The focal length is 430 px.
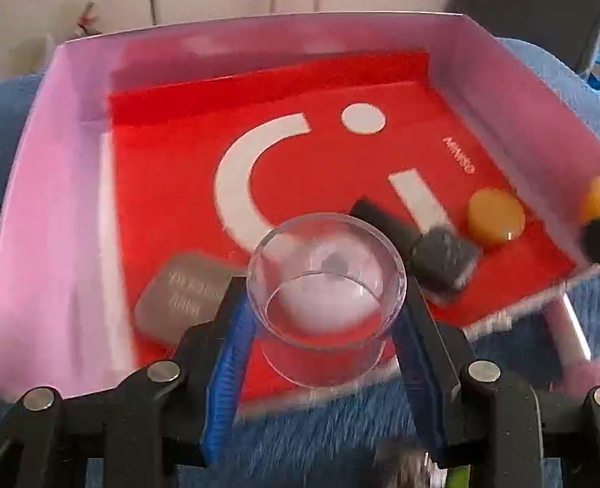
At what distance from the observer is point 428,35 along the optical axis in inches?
12.02

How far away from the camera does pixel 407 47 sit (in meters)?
0.31

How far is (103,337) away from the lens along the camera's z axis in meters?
0.19

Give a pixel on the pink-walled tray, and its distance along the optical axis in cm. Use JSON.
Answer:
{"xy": [48, 182], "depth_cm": 19.5}

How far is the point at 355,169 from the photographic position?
0.901 feet

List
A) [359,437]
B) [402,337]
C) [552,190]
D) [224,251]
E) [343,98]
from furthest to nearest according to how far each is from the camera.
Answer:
[343,98] → [552,190] → [224,251] → [359,437] → [402,337]

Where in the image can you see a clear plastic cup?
(326, 286)

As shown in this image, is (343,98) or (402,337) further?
(343,98)

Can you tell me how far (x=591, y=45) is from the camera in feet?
3.02

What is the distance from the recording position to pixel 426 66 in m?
0.32

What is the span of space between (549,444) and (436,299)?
0.15 metres

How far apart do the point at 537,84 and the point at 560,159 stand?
0.06 m

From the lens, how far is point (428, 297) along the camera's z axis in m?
0.22

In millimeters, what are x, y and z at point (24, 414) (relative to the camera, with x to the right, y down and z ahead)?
(-53, 35, 66)

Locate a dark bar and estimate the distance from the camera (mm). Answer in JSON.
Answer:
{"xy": [418, 248], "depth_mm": 215}

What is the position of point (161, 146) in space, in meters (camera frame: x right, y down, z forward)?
(-0.093, -0.063, 0.269)

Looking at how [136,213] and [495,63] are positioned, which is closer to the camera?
[136,213]

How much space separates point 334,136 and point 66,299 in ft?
0.66

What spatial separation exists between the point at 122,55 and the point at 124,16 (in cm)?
117.9

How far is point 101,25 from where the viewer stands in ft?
3.80
